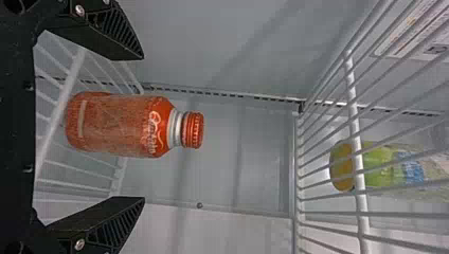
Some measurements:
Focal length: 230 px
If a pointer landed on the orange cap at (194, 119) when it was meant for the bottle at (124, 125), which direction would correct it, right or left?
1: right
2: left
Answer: 2
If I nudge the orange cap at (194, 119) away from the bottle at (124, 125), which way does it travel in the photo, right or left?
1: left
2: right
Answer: 2
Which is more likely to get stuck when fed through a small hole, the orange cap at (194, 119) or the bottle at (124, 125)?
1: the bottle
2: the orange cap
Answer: 1
